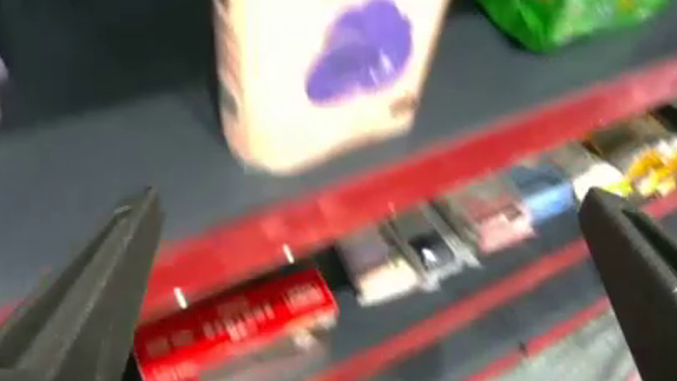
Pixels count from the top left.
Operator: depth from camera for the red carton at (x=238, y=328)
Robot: Estimated at 608mm.
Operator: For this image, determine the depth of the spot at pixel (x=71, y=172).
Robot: About 370mm from the camera.
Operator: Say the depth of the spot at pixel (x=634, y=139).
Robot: 1009mm.
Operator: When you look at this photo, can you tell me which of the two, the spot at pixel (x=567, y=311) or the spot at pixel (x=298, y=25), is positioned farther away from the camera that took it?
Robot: The spot at pixel (x=567, y=311) is farther.
